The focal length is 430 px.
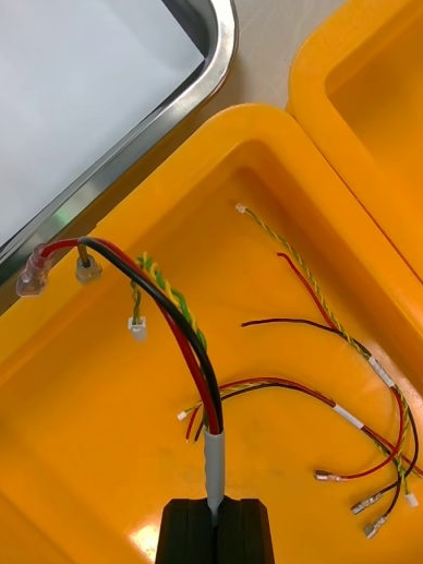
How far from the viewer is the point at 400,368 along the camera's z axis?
0.860 feet

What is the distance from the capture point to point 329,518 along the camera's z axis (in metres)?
0.281

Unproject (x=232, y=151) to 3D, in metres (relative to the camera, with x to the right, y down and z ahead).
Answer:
(0.009, -0.055, 0.184)

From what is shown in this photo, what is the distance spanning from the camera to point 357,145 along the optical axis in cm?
18.3

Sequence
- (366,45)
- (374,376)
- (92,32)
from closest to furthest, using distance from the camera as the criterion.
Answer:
(366,45), (92,32), (374,376)

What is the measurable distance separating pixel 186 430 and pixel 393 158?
0.206 meters

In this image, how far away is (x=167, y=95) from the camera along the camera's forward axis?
240 mm

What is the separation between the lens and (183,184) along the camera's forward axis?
18.6cm

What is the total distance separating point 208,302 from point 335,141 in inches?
4.68

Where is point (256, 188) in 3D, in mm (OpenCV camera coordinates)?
(26, -53, 248)

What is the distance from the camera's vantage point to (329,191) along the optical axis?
0.609 feet

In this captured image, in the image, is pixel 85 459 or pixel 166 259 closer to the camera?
pixel 166 259

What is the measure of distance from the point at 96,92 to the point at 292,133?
0.122m

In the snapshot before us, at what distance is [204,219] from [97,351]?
0.346 ft

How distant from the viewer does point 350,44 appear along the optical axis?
0.176 meters

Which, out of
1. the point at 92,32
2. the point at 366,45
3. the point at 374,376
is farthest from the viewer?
the point at 374,376

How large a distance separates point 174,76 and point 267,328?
0.152 m

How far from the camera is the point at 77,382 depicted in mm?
273

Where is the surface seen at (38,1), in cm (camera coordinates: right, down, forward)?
(-9.2, -15.0, 23.6)

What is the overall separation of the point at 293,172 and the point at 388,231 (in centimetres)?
4.9

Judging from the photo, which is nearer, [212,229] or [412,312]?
[412,312]

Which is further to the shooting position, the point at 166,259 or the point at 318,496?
the point at 318,496

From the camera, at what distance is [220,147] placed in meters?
0.183
